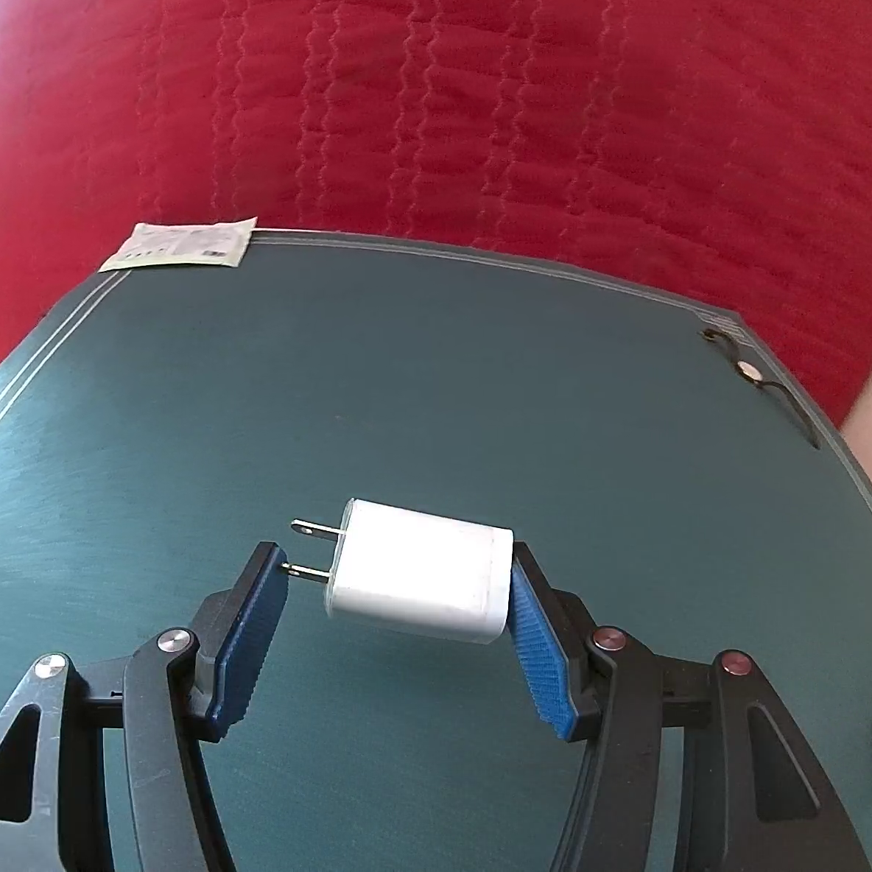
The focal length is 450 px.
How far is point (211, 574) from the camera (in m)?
0.165
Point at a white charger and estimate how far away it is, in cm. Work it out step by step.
Position in the image: (423, 574)
Endpoints: (387, 626), (410, 510)
Size in pixels = √((410 − 387)² + (626 − 510)²) = 118 px
Real size ≈ 2.8 cm
Distance from the camera = focal length × real size / size in pixels = 450 × 2.8 / 118 = 10.7 cm
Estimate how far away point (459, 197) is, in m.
0.445
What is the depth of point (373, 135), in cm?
40.3
